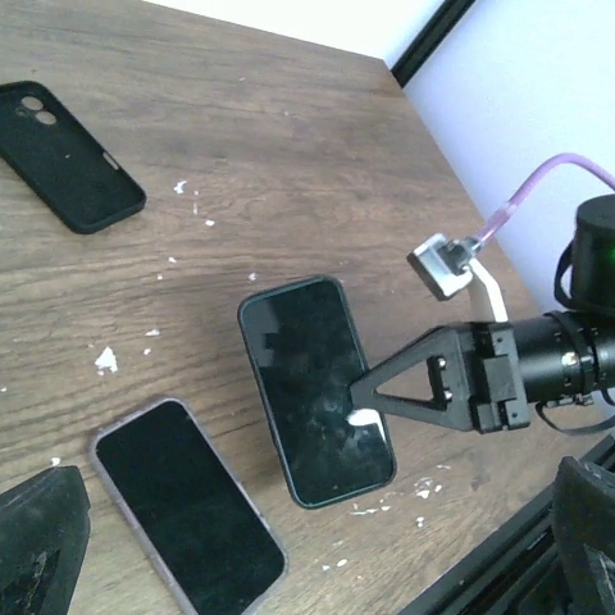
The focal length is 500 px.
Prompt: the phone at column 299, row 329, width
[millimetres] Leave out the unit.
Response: 65

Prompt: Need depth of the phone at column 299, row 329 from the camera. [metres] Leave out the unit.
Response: 0.345

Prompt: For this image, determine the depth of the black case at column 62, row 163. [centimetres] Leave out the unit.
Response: 41.9

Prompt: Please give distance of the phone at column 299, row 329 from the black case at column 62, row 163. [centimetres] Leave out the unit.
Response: 25.5

